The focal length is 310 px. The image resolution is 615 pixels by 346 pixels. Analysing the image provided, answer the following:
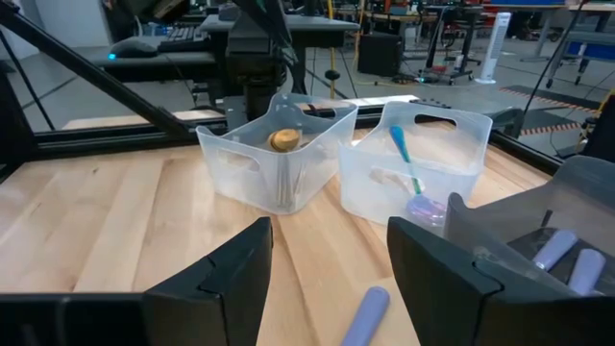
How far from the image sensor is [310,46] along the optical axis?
3.015ft

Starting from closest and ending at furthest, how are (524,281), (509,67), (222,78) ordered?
(524,281)
(222,78)
(509,67)

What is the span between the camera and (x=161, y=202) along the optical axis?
36.7 centimetres

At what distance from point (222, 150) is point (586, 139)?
3262 millimetres

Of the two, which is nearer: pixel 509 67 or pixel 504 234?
pixel 504 234

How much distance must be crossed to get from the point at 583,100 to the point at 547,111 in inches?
21.95

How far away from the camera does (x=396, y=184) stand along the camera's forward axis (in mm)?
305

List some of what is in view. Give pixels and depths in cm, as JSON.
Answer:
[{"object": "lavender-handled spoon", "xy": [365, 312], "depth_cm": 23.6}]

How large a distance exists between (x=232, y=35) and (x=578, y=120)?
3665 millimetres

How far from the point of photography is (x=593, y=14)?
3.458m

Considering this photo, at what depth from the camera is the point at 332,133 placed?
0.363 metres

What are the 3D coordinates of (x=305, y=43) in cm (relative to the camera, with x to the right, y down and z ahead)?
(0.0, -38.2, 91.0)

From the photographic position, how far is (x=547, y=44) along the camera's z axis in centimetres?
462.8

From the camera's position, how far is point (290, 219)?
0.343 meters

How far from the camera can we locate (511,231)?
307mm

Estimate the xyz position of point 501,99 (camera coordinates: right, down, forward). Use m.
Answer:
(2.216, -0.845, 3.488)

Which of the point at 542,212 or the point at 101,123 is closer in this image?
the point at 542,212

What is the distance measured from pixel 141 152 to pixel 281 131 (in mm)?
219
